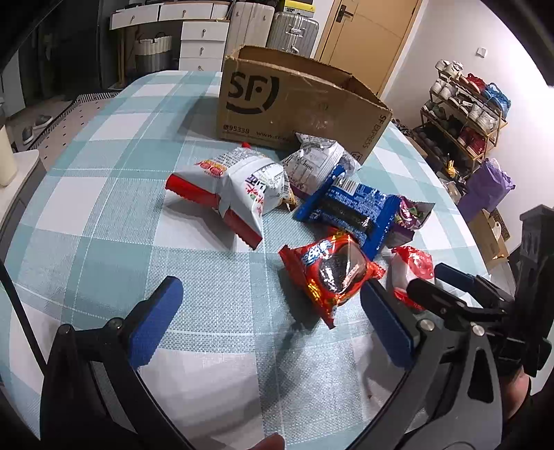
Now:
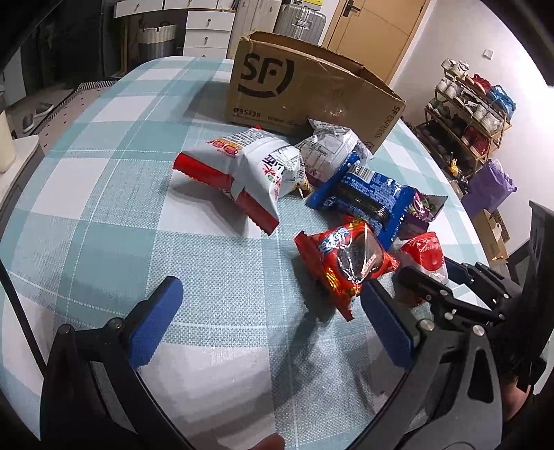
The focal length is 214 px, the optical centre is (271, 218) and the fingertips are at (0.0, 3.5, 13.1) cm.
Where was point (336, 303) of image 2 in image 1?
[319, 312]
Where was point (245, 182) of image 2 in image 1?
[230, 202]
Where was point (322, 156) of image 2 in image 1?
[307, 170]
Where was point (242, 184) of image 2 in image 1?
[228, 203]
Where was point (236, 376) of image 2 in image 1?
[227, 379]
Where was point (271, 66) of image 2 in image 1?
[256, 84]
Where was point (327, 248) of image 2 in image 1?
[309, 261]
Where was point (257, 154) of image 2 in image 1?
[240, 175]
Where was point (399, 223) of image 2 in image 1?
[385, 232]
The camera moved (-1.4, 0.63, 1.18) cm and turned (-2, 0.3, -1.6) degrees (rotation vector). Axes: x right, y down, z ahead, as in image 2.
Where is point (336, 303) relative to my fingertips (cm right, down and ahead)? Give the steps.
In image 1: (319, 312)
Lens distortion: too large to triangulate
Depth ≈ 14.9 cm
Right of the camera ≈ 4.9 cm
Down from the camera ≈ 6.5 cm
Offset = (right, down, depth) − fingertips = (4.9, 6.5, 14.9) − (0.0, 3.5, 13.1) = (4.9, 3.0, 1.8) cm
Between the fingers? no
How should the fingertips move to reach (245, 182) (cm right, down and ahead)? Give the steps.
In image 1: (230, 202)
Lens distortion: small
With the camera's turn undone = (230, 202) rotated by (2, -0.3, 1.6) degrees = (229, 193)
Shift in x = 229 − 245 = -16 px
Pixels from centre = 229 − 271 = -42 px
Depth = (focal length × move right − pixels from centre × move ahead) ÷ shift = (214 × (-1.4) − (-42) × 1.18) ÷ (-16) = (-299.6 − (-49.56)) ÷ (-16) = -250.04 ÷ (-16) = 15.6 cm
Right of the camera = (x − centre x) × depth ÷ focal length = (245 − 271) × 15.6 ÷ 214 = -1.9 cm
Down from the camera = (y − centre y) × depth ÷ focal length = (182 − 218) × 15.6 ÷ 214 = -2.6 cm
Offset = (right, down, depth) − fingertips = (-1.9, -2.6, 15.6) − (0.0, 3.5, 13.1) = (-1.9, -6.1, 2.5) cm
Between the fingers? no
